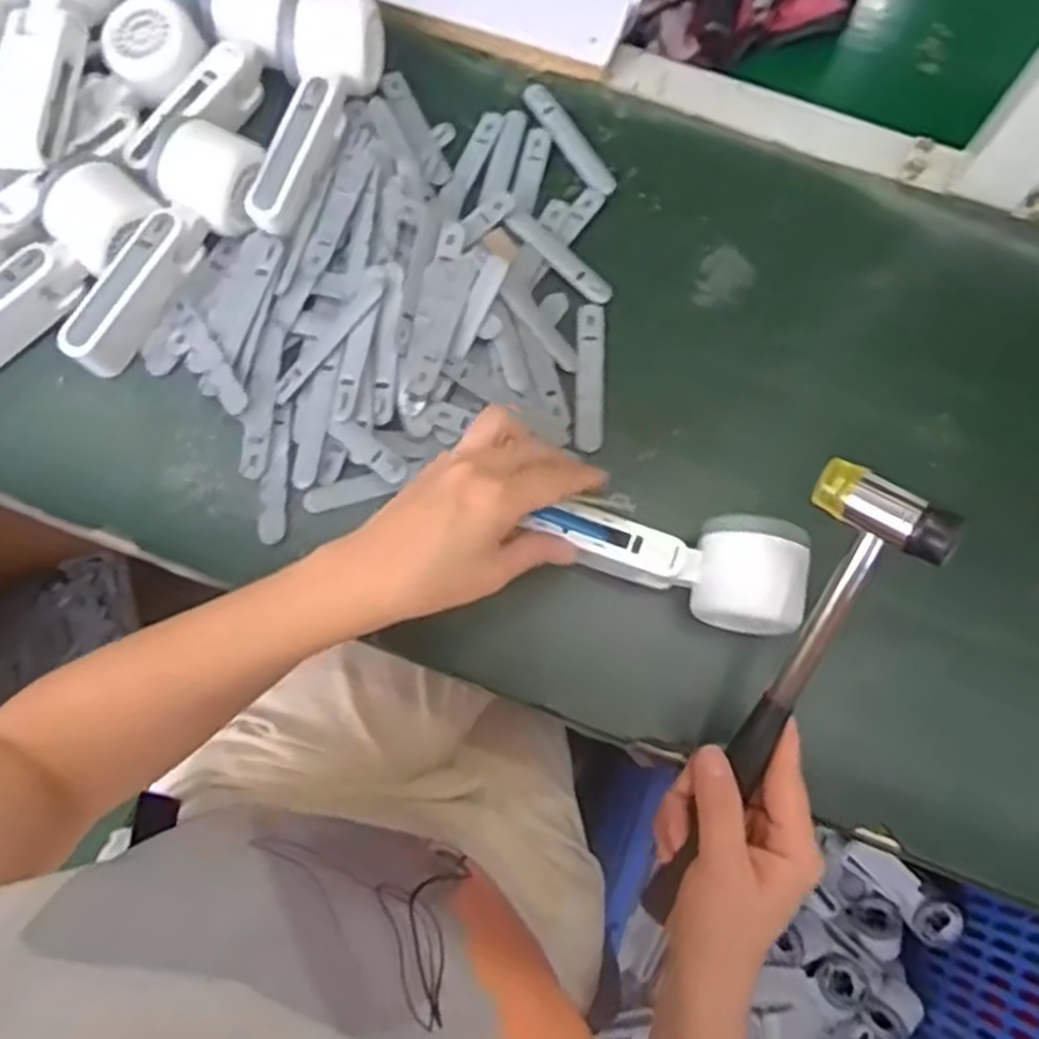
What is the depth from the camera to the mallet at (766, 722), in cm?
38.2
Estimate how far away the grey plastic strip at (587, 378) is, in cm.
49.9
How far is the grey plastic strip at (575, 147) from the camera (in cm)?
54.4
